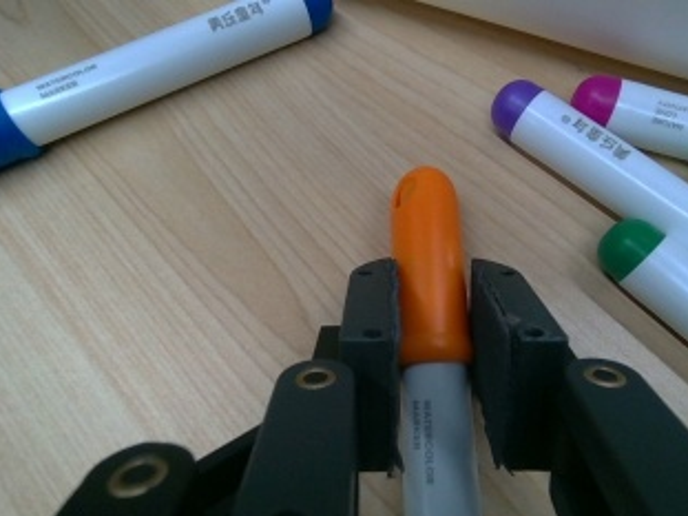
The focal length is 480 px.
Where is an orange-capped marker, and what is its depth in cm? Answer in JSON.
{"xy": [423, 204], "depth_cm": 9.9}
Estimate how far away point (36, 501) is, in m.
0.098
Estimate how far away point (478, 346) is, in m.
0.087
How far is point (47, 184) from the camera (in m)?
0.127
